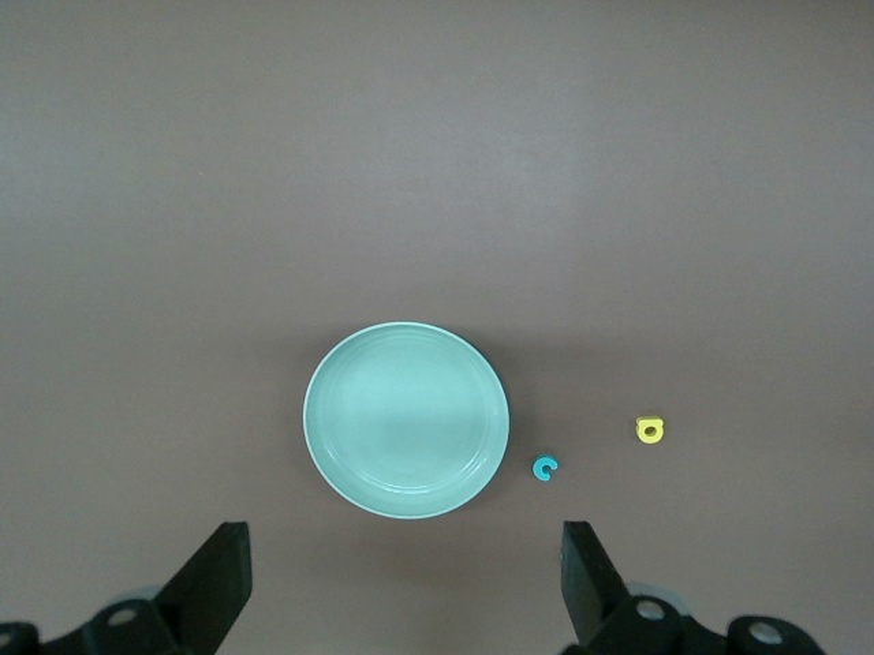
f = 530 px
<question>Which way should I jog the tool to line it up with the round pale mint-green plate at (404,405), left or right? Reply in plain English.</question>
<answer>In this image, the round pale mint-green plate sits on the gripper's left.</answer>
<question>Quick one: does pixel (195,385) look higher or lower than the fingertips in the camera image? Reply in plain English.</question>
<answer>In the camera image, pixel (195,385) appears higher than the fingertips.</answer>
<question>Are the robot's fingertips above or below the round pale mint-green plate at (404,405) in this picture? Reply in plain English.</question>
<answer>The robot's fingertips appear below the round pale mint-green plate at (404,405) in the picture.</answer>
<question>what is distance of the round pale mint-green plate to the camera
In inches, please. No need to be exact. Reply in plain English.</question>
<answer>The round pale mint-green plate appears at a camera distance of 21 inches.</answer>
